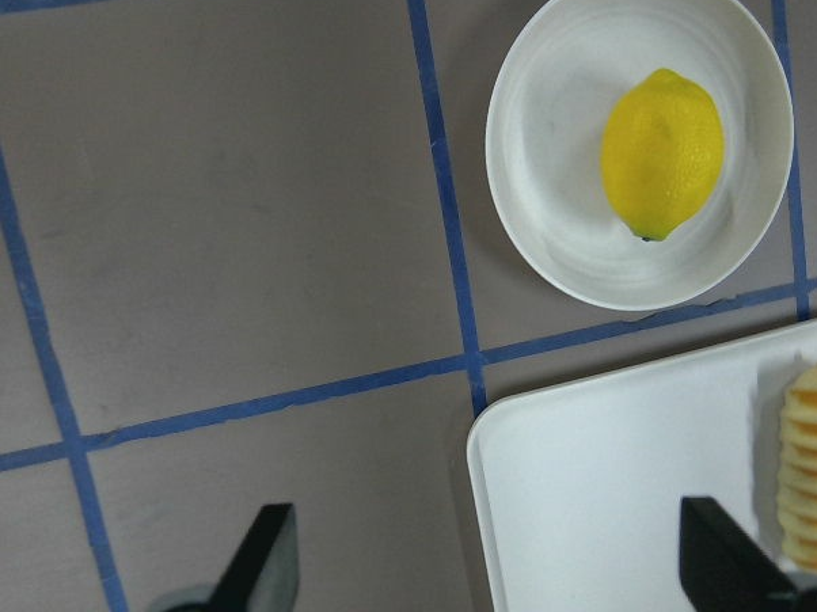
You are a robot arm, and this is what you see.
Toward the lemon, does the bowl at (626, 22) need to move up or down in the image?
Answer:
down
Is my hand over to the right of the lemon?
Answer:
Nope.
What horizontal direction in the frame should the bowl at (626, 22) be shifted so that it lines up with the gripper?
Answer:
left
